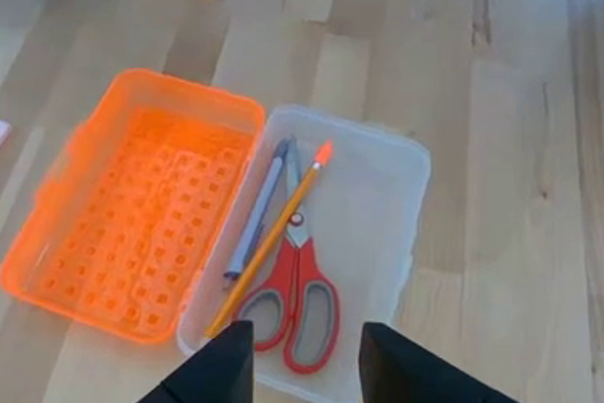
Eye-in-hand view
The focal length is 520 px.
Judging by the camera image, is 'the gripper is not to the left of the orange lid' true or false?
True
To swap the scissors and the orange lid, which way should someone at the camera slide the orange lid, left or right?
Right
